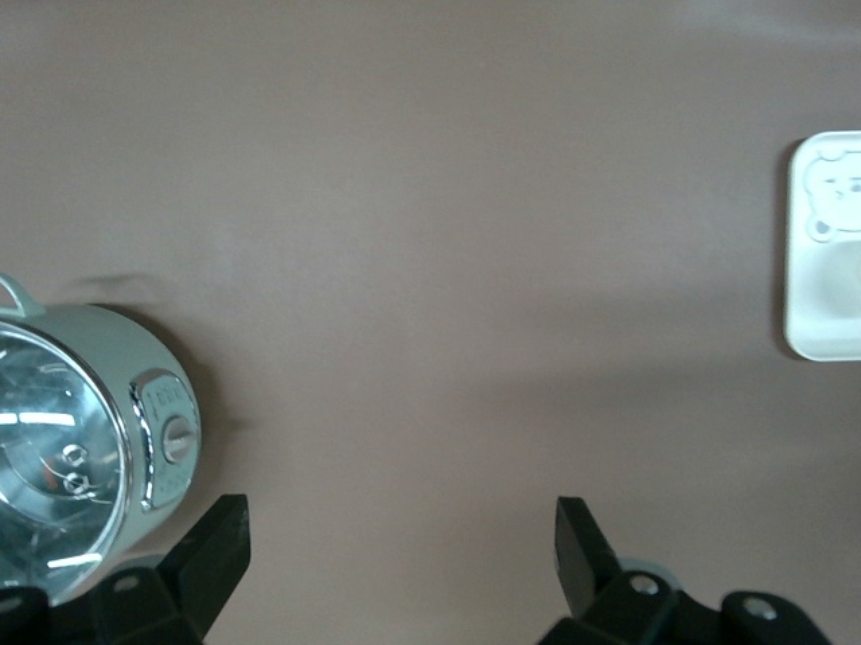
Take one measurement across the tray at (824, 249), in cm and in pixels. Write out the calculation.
Real span ≈ 22.2 cm
Opposite edges: (821, 133), (821, 360)
Span in pixels = 360 − 133 = 227 px
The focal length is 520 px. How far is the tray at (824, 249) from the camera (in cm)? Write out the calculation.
Depth = focal length × real span / span in pixels = 520 × 22.2 / 227 = 50.9 cm
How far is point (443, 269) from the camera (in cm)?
52.3
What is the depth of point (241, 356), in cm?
53.4
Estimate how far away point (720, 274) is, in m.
0.519
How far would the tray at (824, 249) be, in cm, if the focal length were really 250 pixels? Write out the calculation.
Depth = focal length × real span / span in pixels = 250 × 22.2 / 227 = 24.4 cm
